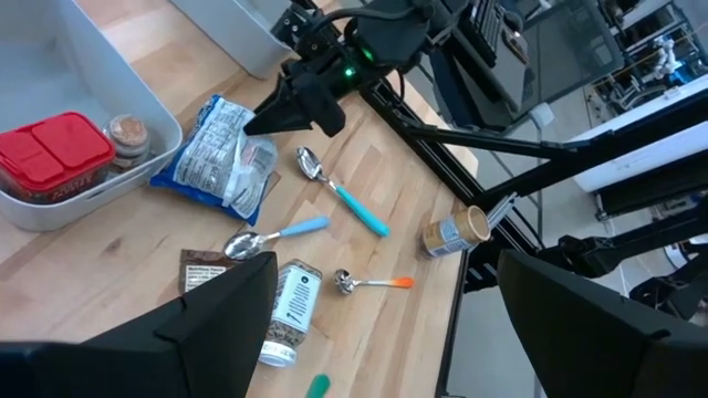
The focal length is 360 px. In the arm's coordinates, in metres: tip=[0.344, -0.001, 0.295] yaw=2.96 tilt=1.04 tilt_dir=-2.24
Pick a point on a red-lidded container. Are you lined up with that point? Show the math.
Red-lidded container: pixel (58, 153)
Spot straight below the gripper: (154, 356)
Error right in the picture ≈ -0.116 m
Error up in the picture ≈ 0.121 m
Picture right, in the arm's axes = (cos(yaw), sin(yaw)) = (cos(2.96), sin(2.96)) = (-0.984, 0.181)
Picture up, in the arm's axes = (-sin(yaw), cos(yaw)) = (-0.181, -0.984)
Move = error right × picture right + error up × picture up = -0.116 × (-0.984, 0.181) + 0.121 × (-0.181, -0.984) = (0.092, -0.140) m
Target = tip + move = (0.344, -0.001) + (0.092, -0.140) = (0.436, -0.141) m
Length of the move = √(0.092² + (-0.140)²) = 0.168 m
Lined up (within 0.02 m)? 0.168 ≥ 0.02, so no
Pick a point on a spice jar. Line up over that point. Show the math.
Spice jar: pixel (301, 276)
Spot straight below the gripper: (154, 356)
Error right in the picture ≈ 0.122 m
Error up in the picture ≈ 0.089 m
Picture right, in the arm's axes = (cos(yaw), sin(yaw)) = (cos(2.96), sin(2.96)) = (-0.984, 0.181)
Picture up, in the arm's axes = (-sin(yaw), cos(yaw)) = (-0.181, -0.984)
Move = error right × picture right + error up × picture up = 0.122 × (-0.984, 0.181) + 0.089 × (-0.181, -0.984) = (-0.136, -0.065) m
Target = tip + move = (0.344, -0.001) + (-0.136, -0.065) = (0.208, -0.066) m
Length of the move = √((-0.136)² + (-0.065)²) = 0.151 m
Lined up to begin with (within 0.02 m)? 0.151 ≥ 0.02, so no
